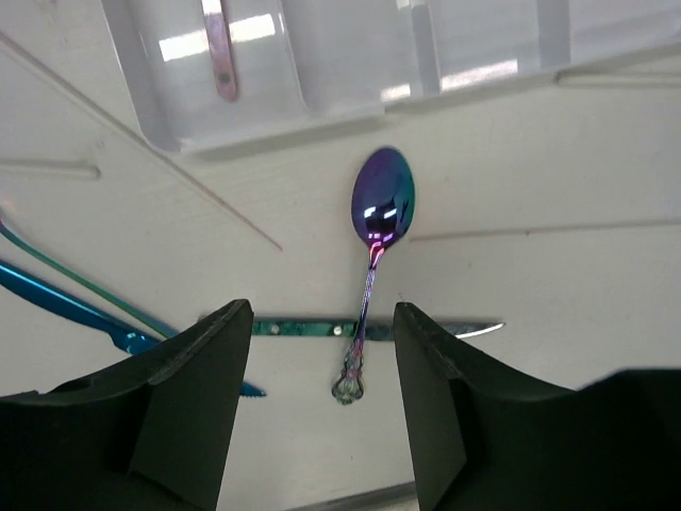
how far is the spoon at (384, 196) in front of gripper along the direction its pointing -> 12.2 centimeters.
The gripper needs to line up with the spoon at (384, 196); what side-to-side move does that take? -> 3.6 centimeters right.
